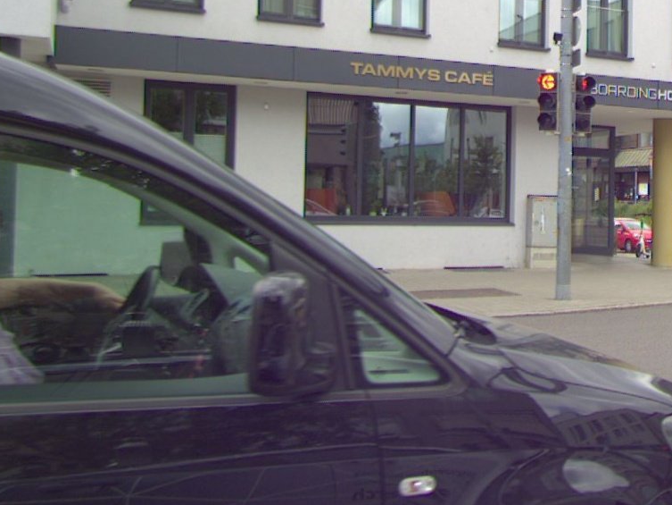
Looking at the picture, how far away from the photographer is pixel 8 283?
122 inches

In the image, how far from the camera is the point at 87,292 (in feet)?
10.3

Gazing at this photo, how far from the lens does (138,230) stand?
73.2 inches

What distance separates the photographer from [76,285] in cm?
300

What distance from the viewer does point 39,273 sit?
3.01 m

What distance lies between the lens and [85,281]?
10.2ft

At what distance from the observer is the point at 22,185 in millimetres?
1898

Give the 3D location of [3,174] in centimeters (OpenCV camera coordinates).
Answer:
(-66, -16, 201)

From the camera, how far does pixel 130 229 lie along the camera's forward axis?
6.06 feet

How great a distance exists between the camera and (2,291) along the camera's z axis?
3143mm
